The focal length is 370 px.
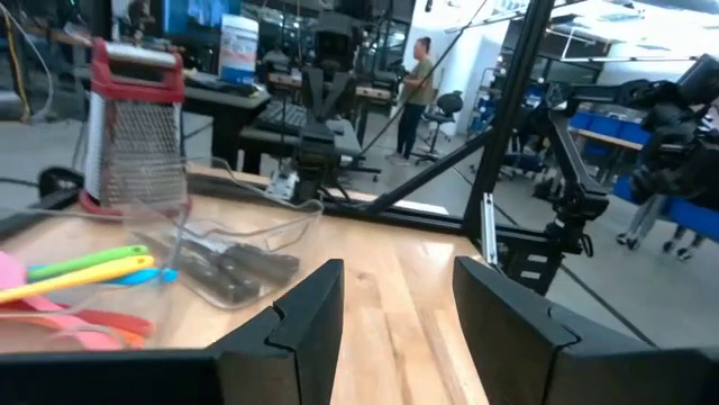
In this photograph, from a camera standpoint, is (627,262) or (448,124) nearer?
(627,262)

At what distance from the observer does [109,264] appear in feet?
1.116

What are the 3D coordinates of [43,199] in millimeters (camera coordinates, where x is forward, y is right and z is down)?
(547, -485, -10)

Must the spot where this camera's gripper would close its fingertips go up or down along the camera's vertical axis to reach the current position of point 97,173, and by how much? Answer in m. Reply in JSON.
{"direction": "up", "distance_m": 0.067}

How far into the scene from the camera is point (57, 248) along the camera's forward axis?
0.465m

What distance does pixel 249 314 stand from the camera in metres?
0.426

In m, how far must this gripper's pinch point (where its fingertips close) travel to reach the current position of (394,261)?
0.519

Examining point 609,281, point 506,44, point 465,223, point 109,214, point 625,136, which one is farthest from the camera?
point 506,44

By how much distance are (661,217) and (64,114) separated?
640.6cm

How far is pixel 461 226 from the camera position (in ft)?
2.610

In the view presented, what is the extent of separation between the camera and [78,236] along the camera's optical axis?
19.62 inches

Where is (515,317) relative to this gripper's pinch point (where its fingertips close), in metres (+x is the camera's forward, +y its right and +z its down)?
(-0.039, 0.020, 0.003)

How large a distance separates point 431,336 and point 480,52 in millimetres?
5342

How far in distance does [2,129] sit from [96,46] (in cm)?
420.0

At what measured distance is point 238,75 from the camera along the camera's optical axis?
44.19 inches

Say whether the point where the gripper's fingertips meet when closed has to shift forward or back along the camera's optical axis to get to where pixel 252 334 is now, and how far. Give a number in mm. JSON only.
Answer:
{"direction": "back", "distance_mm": 47}

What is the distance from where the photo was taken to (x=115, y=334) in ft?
1.121

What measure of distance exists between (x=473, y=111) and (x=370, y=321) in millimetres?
5265

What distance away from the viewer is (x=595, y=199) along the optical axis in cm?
78.0

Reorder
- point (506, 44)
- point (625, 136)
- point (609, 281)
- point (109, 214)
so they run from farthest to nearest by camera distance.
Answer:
point (506, 44) > point (625, 136) > point (609, 281) > point (109, 214)

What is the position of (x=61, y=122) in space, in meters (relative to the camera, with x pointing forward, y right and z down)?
(3.981, -3.337, -0.933)

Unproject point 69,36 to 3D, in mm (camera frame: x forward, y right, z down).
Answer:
(4056, -3308, -1912)

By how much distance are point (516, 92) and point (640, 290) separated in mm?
2896

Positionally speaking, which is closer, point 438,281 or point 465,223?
point 438,281

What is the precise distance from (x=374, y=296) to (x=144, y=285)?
0.289 meters

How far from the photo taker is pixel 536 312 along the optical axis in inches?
2.76

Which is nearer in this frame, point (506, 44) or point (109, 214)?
point (109, 214)
